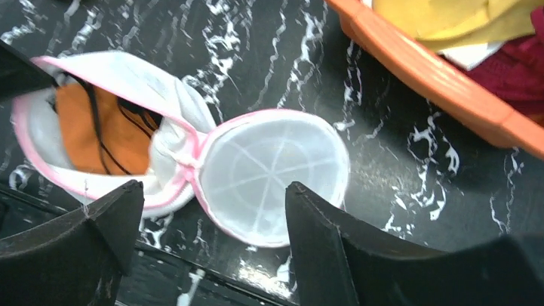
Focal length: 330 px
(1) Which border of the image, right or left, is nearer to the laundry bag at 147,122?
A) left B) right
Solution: A
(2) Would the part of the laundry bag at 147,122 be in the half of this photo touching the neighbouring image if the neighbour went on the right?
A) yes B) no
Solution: B
